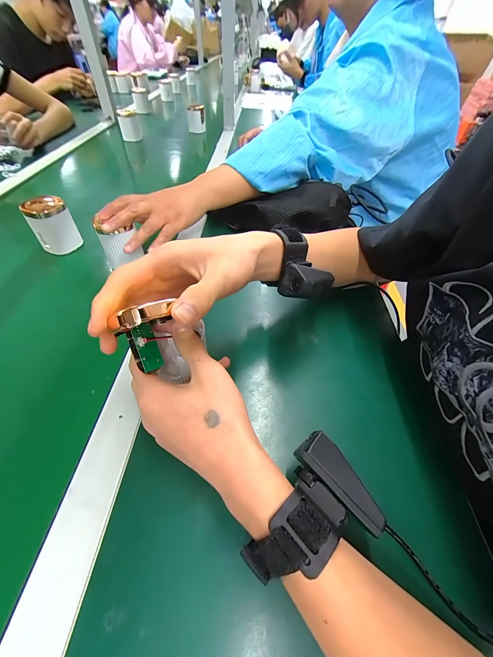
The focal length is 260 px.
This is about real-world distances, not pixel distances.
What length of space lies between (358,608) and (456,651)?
5.4 cm

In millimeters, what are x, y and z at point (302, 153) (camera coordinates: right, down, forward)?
(91, -288, 434)

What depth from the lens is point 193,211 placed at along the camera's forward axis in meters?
0.41

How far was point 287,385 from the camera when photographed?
0.29 meters

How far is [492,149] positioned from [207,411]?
0.28 metres

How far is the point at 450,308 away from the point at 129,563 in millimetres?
327

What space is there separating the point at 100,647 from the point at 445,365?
0.32m

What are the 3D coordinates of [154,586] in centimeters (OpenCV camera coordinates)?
(-6.6, 18.4, 18.8)

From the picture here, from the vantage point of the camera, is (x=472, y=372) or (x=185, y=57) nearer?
(x=472, y=372)

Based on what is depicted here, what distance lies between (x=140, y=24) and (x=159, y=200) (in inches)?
96.27

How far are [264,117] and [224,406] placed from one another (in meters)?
1.43

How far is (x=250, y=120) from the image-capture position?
111.2 cm

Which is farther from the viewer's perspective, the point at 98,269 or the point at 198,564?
the point at 98,269

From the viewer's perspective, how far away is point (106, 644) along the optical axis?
165 mm

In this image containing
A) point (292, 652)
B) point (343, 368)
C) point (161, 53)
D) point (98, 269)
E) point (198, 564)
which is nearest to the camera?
point (292, 652)

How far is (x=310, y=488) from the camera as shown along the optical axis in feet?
0.61

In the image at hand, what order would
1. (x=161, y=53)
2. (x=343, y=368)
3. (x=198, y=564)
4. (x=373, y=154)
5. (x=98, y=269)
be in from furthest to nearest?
(x=161, y=53) > (x=373, y=154) > (x=98, y=269) > (x=343, y=368) > (x=198, y=564)

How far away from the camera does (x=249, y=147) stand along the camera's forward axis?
42.8cm

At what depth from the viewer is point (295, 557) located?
0.482 ft

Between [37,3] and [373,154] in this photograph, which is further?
[37,3]

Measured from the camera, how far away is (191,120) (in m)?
0.87

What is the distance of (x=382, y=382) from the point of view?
0.30m

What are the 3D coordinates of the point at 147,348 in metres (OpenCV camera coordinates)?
(-0.080, 0.017, 0.214)
